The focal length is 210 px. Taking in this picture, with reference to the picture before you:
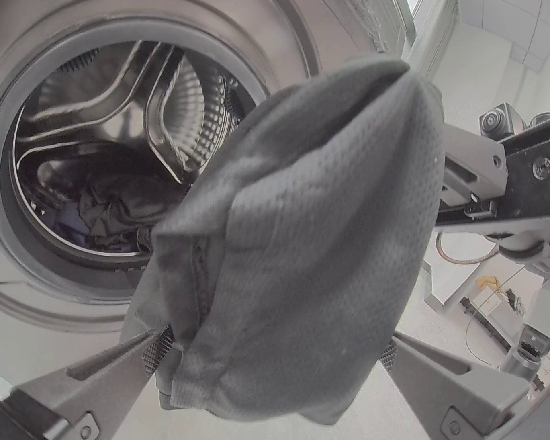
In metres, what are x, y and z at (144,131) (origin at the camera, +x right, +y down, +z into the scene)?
(-0.263, -0.183, 0.361)

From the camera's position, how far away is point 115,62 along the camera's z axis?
252mm

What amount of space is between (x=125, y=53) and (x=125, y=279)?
38.7 centimetres

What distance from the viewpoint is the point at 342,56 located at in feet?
0.680

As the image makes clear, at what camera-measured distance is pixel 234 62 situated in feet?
0.498

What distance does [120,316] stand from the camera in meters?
0.246

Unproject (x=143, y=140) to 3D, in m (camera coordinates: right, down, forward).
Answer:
(-0.272, -0.167, 0.372)

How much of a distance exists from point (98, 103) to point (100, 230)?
231 millimetres

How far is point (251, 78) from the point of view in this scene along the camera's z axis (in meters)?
0.171

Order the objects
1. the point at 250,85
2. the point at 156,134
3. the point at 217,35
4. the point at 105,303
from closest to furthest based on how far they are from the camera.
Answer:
the point at 217,35, the point at 250,85, the point at 105,303, the point at 156,134

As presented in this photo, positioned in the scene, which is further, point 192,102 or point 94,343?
point 192,102

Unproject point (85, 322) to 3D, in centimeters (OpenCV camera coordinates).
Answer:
(-26.0, 14.2, 20.3)

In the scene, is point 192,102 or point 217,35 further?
point 192,102

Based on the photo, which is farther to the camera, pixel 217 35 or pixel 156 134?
pixel 156 134

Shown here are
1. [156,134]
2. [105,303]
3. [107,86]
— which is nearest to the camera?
[105,303]

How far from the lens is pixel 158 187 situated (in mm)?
338

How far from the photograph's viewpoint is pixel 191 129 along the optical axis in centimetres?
45.3

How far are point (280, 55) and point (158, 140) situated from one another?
0.336 meters

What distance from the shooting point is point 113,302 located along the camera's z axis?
220 mm

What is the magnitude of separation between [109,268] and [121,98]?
0.301m

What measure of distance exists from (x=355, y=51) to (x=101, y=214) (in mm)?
451

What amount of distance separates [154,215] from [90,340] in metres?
0.223

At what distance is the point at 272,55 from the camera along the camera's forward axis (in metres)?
0.172
